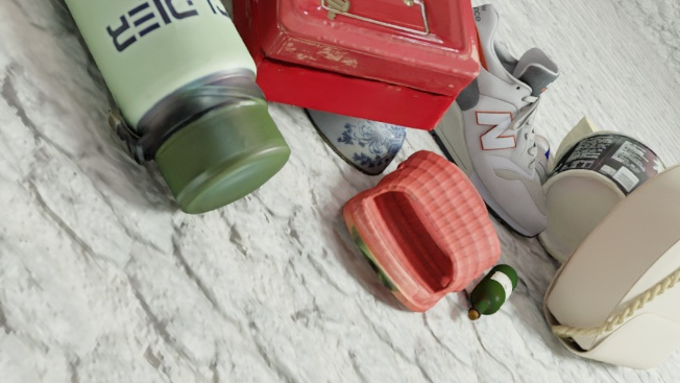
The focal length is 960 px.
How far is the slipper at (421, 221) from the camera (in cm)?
72.4
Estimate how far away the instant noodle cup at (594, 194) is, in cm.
98.1
